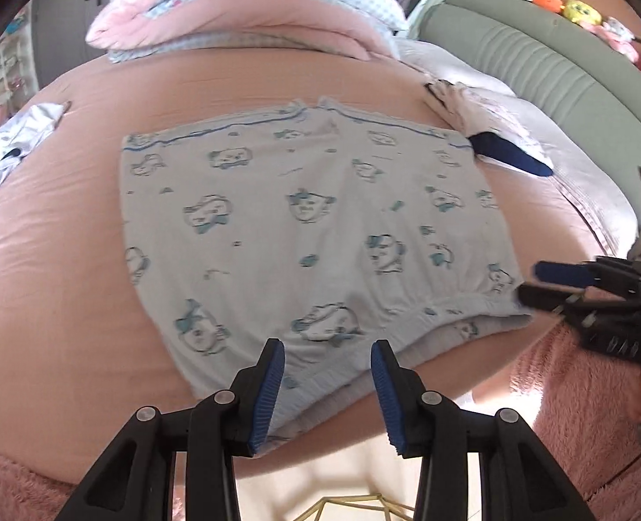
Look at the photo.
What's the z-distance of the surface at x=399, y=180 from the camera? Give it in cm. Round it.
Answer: 27
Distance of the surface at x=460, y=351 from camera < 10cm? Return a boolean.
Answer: False
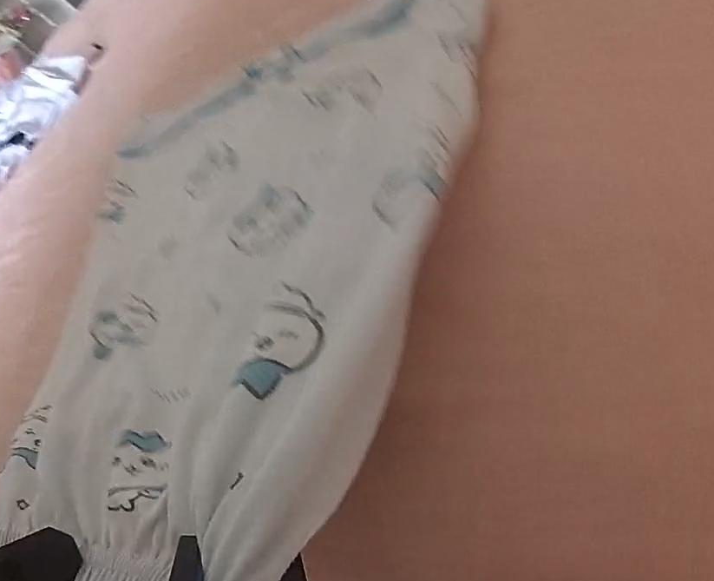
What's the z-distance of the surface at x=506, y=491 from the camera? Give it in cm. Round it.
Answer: 14
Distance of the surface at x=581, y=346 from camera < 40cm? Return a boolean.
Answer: True
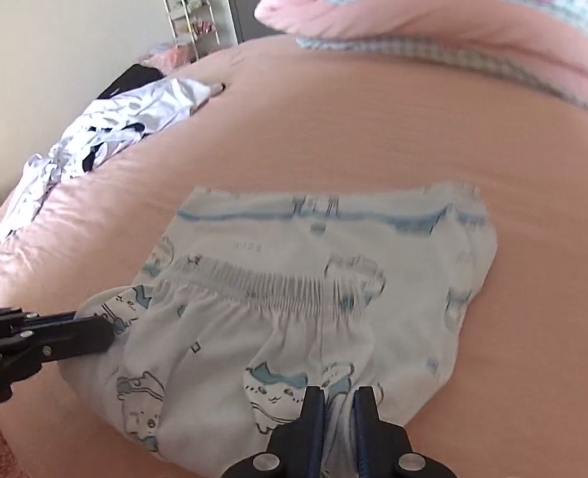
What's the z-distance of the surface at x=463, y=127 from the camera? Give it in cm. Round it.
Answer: 37
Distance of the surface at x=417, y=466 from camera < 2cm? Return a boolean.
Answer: False
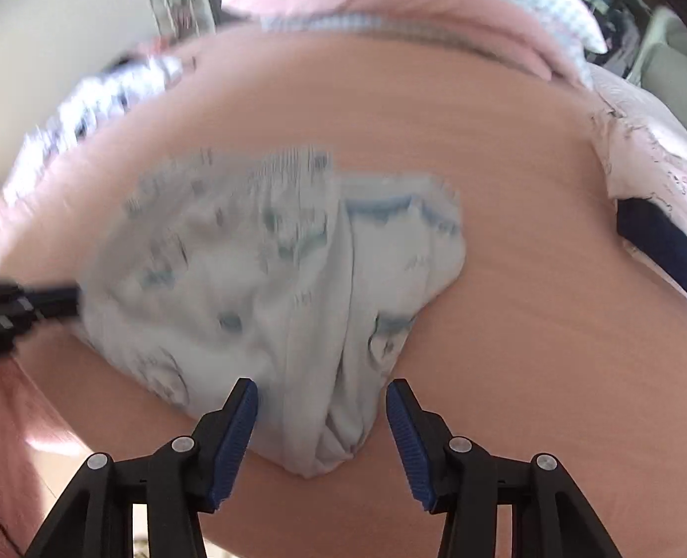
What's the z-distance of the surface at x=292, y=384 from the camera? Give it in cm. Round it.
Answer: 12
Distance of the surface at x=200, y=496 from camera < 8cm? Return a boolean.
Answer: True
